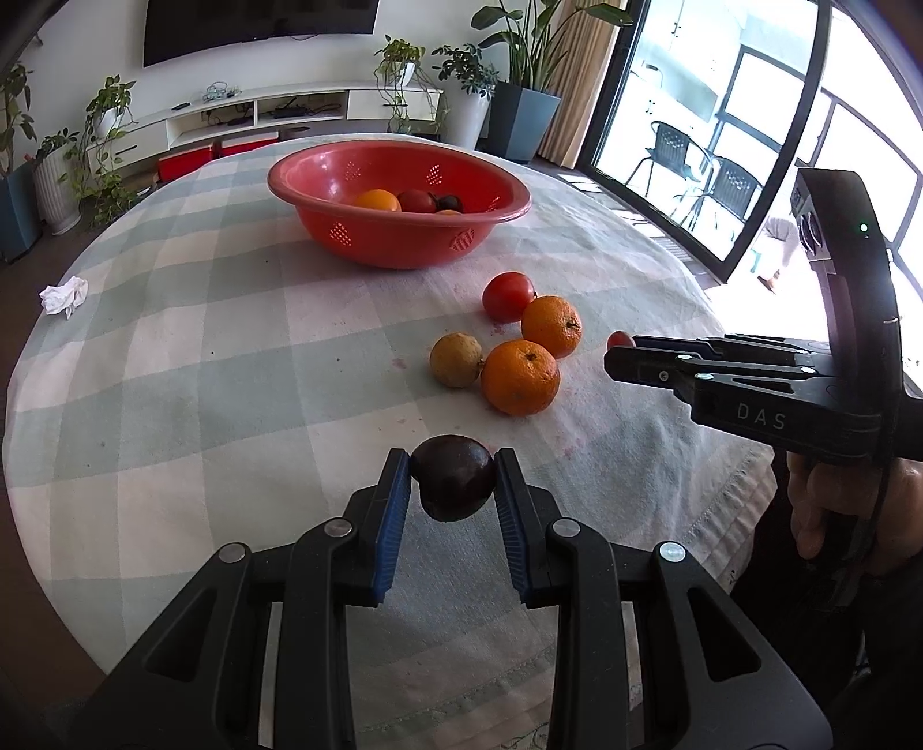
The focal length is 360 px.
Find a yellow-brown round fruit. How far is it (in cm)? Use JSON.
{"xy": [456, 363], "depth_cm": 16.9}
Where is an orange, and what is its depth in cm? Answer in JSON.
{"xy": [520, 378], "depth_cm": 16.1}
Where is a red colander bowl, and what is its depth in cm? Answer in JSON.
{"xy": [322, 178], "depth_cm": 26.2}
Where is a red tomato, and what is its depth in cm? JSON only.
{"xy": [511, 290], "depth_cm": 20.8}
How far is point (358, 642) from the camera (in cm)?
9.6
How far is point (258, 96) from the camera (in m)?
1.20
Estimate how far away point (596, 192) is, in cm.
202.4
